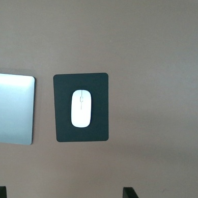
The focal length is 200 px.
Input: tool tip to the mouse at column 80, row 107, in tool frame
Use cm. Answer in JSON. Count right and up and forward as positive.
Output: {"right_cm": 2.1, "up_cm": 7.0, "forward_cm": 42.9}
